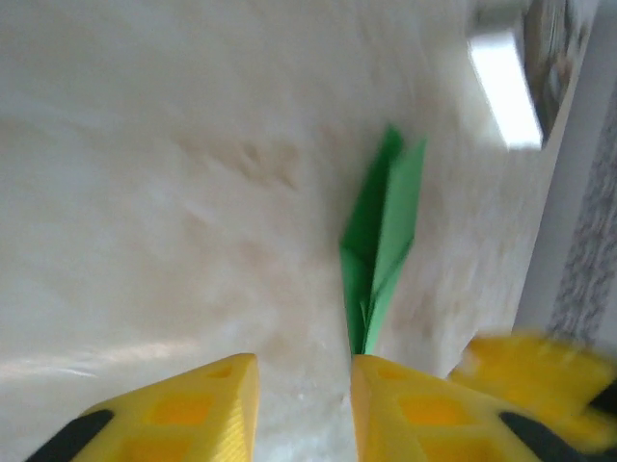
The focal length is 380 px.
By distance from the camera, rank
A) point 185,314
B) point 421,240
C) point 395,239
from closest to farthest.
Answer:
1. point 185,314
2. point 395,239
3. point 421,240

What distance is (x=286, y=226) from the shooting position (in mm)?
227

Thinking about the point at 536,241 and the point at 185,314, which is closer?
the point at 185,314

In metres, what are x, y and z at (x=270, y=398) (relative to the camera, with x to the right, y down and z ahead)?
(-0.021, 0.108, 0.248)

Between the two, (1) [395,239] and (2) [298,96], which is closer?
(2) [298,96]

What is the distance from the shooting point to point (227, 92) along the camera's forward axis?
0.181m

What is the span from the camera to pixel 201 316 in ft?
0.648

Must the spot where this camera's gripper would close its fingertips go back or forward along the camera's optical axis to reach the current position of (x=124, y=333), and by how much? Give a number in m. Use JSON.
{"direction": "forward", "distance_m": 0.076}

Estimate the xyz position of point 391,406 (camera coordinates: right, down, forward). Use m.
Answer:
(0.016, 0.030, 0.067)

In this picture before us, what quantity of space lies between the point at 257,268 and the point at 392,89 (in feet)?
0.532

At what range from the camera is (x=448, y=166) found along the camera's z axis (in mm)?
356

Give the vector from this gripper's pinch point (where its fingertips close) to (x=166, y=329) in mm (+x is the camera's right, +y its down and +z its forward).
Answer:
(-67, 12, 91)

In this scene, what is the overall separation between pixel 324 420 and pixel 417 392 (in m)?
0.255

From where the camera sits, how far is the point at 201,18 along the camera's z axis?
0.541ft

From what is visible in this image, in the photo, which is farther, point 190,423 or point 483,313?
point 483,313

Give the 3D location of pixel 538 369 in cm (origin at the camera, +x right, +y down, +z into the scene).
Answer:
(11.7, 6.7, 18.5)

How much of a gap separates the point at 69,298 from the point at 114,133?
0.069 meters

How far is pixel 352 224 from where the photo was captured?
0.886 ft

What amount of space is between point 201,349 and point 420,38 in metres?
0.266

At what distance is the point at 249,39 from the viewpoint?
0.602 ft

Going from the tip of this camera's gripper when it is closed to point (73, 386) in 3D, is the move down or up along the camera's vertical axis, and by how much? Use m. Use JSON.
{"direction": "down", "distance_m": 0.030}

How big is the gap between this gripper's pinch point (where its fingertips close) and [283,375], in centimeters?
17.1

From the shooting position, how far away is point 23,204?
0.134m

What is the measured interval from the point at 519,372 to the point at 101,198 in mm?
212

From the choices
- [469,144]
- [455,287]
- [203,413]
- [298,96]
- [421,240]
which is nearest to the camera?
[203,413]

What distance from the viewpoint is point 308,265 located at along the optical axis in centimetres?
24.7

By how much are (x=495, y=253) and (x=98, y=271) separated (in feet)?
1.581
